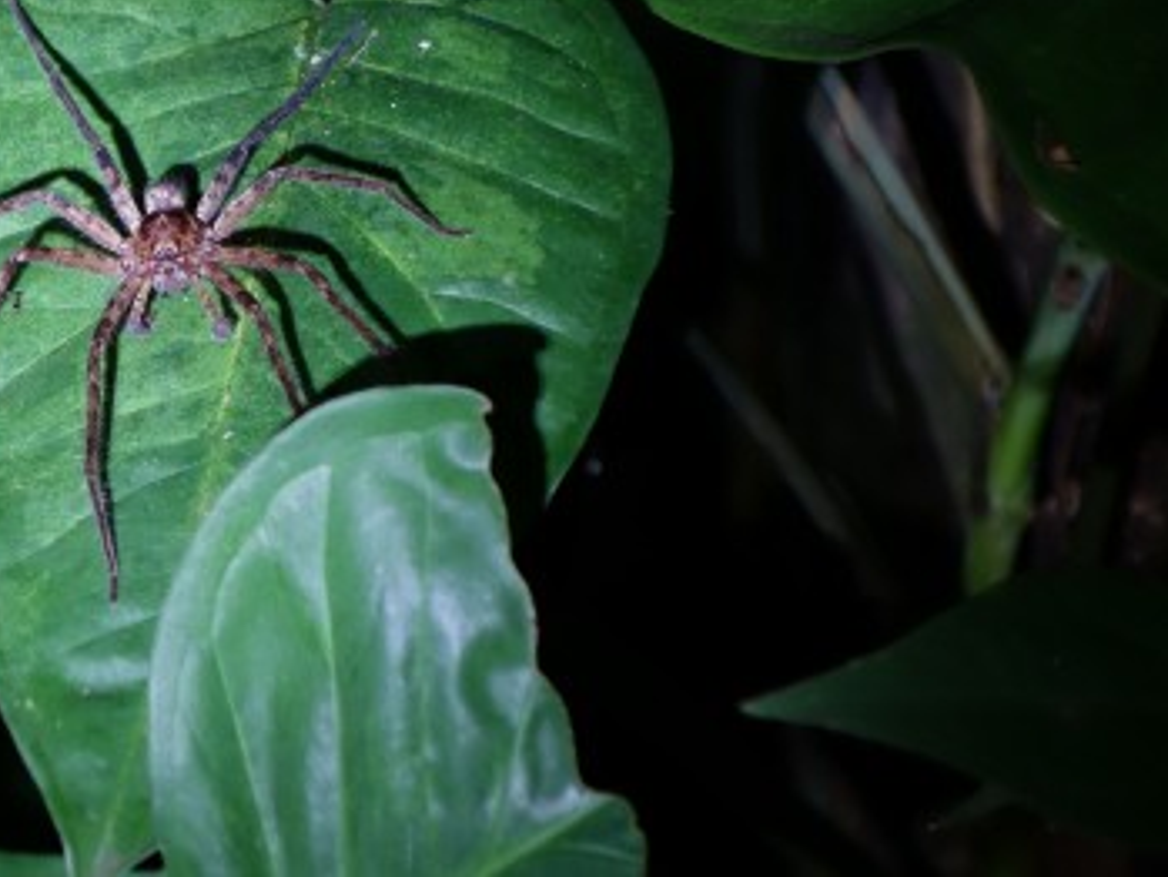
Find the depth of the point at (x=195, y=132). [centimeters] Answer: 50.7
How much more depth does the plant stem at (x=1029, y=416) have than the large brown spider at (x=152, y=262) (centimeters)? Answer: 9.0
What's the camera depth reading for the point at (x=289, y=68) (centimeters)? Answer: 50.4
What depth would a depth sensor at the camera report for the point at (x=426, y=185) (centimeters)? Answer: 49.1
